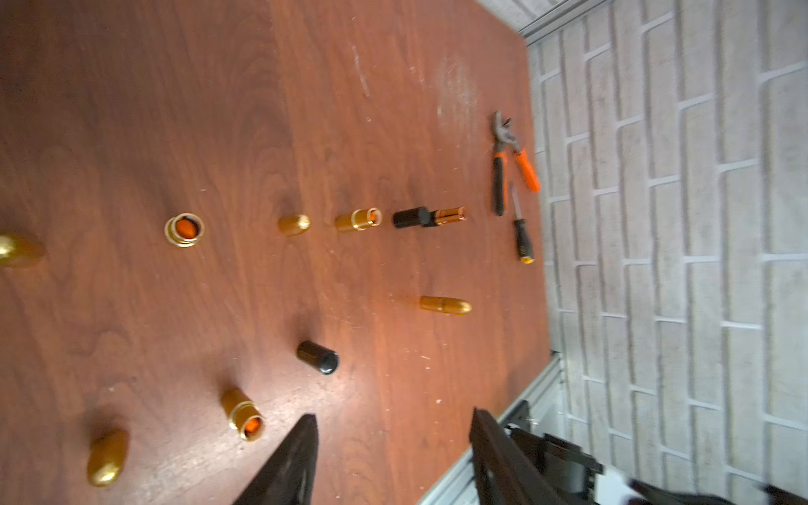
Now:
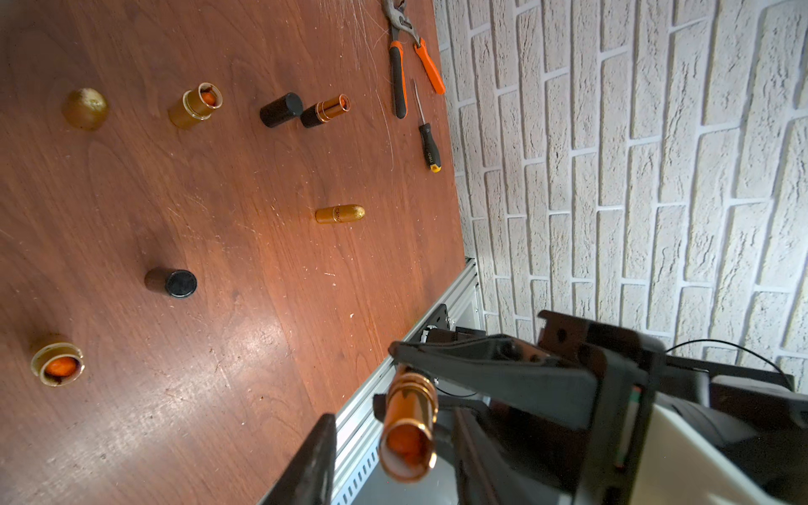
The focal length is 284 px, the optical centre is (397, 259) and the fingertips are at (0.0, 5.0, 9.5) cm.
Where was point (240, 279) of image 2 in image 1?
[358, 355]
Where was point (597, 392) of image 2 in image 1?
out of view
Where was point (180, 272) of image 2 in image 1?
[330, 353]
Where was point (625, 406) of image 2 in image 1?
out of view
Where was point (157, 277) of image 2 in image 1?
[308, 351]
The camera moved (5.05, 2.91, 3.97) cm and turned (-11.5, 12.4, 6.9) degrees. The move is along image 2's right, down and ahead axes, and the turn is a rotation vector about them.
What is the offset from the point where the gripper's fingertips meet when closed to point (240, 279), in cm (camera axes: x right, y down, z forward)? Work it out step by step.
Match in image 1: (358, 355)
Lens distortion: small
With the camera's turn undone = (358, 355) rotated by (11.5, -12.4, -6.9) degrees = (305, 305)
Parallax in x = 305 - 240 = 65 px
Pixels from centre = 305 - 397 = -92 px
Depth = (focal length * move right - pixels from centre * move ahead) / parallax = (284 * 5.05 - (-92) * 3.97) / 65 = (1434.2 - (-365.24)) / 65 = 1799.44 / 65 = 27.7 cm
Right of the camera ~ -15.3 cm
Down from the camera ~ 1.8 cm
Offset = (right, down, depth) - fingertips = (-15.3, 1.8, 27.7) - (0.0, 5.0, 9.5) = (-15.3, -3.2, 18.2) cm
If I closed now, would that point be between the fingertips? no
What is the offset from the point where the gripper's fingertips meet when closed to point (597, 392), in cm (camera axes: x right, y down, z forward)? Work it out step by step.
Match in image 1: out of view, so can't triangulate
Estimated depth ~ 11.8 cm
Right of the camera ~ 8.3 cm
Down from the camera ~ 5.2 cm
Offset = (right, down, depth) - fingertips = (8.3, 5.2, 11.8) - (0.0, 5.0, 9.5) = (8.3, 0.2, 2.3) cm
If I closed now, would that point be between the fingertips? no
